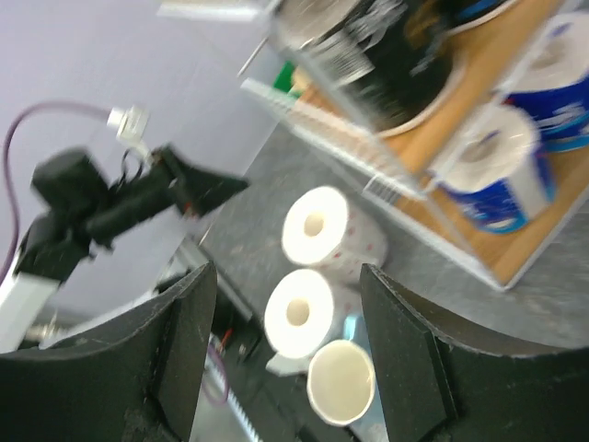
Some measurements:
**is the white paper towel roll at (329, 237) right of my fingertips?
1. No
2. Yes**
2. Yes

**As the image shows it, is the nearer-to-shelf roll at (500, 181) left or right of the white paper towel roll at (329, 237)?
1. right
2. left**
1. right

